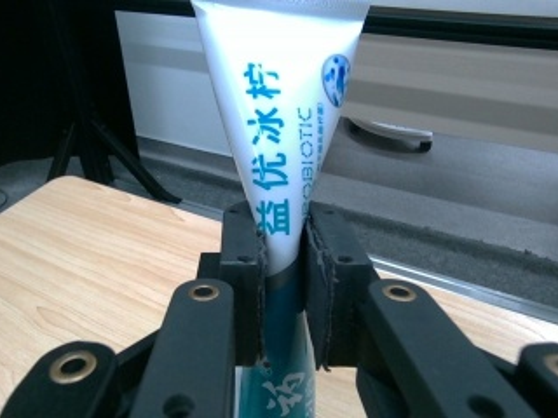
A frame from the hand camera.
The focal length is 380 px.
Point to the white toothpaste tube, then give the depth in centimetres.
Answer:
(281, 114), 8.5cm
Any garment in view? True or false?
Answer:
false
